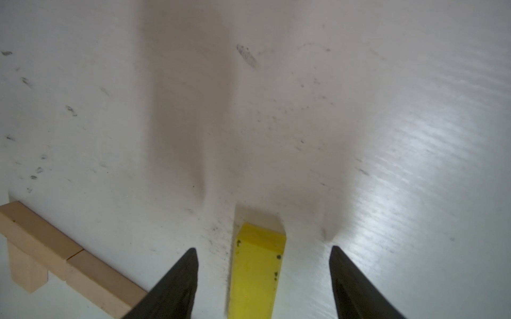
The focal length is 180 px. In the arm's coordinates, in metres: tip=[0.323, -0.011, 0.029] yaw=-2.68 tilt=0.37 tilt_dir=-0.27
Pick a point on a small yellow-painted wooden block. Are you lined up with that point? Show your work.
Small yellow-painted wooden block: pixel (257, 276)
Spot straight below the gripper: (262, 252)
Gap right in the image: about -0.003 m
Gap up in the image: about -0.017 m
Image right, in the arm's axes = (cos(yaw), sin(yaw)) = (cos(-2.68), sin(-2.68)) = (-0.895, -0.445)
Image up, in the arm's axes = (-sin(yaw), cos(yaw)) = (0.445, -0.895)
Move = gap right * image right + gap up * image up = -0.003 * (-0.895, -0.445) + (-0.017) * (0.445, -0.895) = (-0.005, 0.017) m
Goal = tip + move = (0.323, -0.011) + (-0.005, 0.017) = (0.318, 0.006) m
Distance to move = sqrt((-0.005)^2 + 0.017^2) = 0.018 m
Lined up (within 0.02 m)? 0.018 < 0.02, so yes
